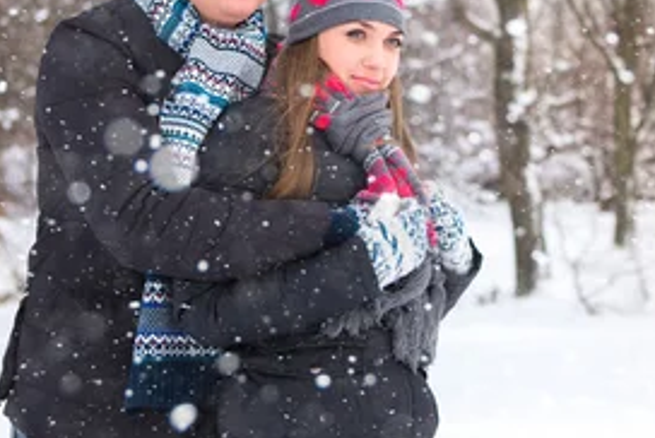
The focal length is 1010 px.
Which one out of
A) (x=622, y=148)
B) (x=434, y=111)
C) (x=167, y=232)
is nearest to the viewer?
(x=167, y=232)

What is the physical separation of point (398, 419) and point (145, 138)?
65 cm

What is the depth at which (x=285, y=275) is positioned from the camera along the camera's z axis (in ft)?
5.59

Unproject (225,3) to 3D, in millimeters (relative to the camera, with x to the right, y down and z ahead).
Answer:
(-194, -408, 1920)

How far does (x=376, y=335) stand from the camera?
1824 millimetres

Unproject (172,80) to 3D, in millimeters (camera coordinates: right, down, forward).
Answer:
(-280, -252, 1865)

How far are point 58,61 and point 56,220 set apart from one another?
11.4 inches

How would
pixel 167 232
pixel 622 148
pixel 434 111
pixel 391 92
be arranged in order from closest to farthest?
pixel 167 232 → pixel 391 92 → pixel 622 148 → pixel 434 111

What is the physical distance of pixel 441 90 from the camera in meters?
26.6

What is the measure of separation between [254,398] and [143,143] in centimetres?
47

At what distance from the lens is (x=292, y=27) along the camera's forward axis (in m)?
1.93

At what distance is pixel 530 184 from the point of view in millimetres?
9234

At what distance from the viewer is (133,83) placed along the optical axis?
182 centimetres

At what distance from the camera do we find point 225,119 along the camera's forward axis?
1.82 meters

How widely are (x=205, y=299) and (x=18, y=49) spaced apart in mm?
16603

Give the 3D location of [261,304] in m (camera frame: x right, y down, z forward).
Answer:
(-0.11, 0.14, 1.70)

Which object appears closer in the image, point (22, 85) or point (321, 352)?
point (321, 352)

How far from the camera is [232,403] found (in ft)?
5.85

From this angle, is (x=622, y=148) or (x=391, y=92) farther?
(x=622, y=148)

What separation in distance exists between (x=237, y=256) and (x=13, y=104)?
59.6 feet

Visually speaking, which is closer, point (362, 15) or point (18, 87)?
point (362, 15)

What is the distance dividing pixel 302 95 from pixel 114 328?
532mm

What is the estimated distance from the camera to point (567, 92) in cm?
2259
